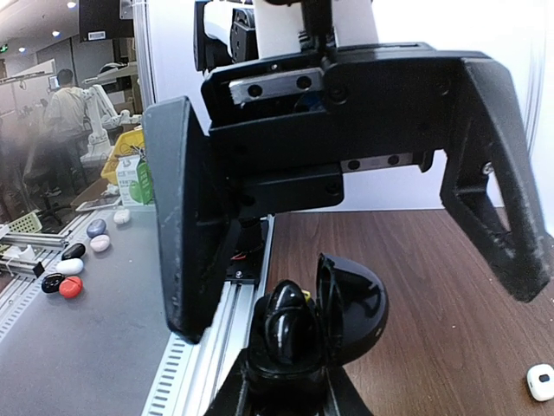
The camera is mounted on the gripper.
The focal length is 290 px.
For point (363, 278) versus point (319, 48), closer to the camera is point (363, 278).
Checking point (393, 133) against point (183, 349), the one with less depth is point (393, 133).
When point (465, 110) and point (99, 126) are compared by distance to the camera, the closer is point (465, 110).
